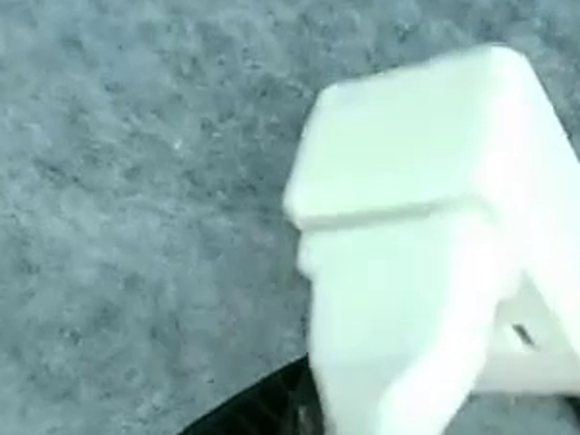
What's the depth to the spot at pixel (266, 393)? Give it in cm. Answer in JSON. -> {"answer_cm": 12.1}
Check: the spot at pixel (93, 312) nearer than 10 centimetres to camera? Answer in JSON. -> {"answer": false}
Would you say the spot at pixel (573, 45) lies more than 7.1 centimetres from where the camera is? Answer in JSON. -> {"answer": true}
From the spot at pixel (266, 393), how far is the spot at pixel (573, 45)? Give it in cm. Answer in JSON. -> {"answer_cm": 6.4}
